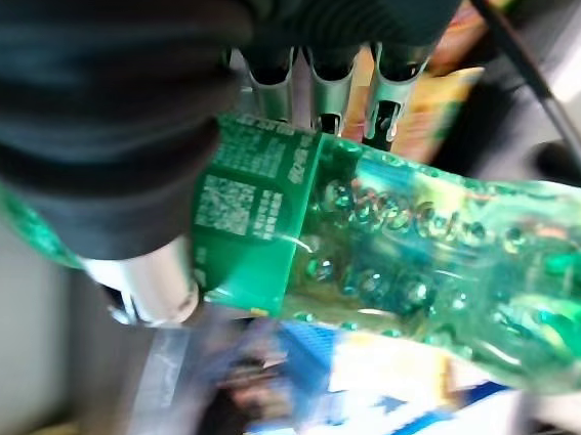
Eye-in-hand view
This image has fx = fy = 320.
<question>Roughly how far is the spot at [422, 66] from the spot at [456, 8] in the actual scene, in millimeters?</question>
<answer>45 mm</answer>
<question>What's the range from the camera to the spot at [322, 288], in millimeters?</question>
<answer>108 mm</answer>
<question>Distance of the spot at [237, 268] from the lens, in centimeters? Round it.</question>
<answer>11 cm</answer>
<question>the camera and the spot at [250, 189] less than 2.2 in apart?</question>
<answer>no</answer>
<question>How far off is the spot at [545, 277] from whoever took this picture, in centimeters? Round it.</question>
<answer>11 cm</answer>
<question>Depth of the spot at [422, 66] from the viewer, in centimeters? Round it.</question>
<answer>12 cm</answer>
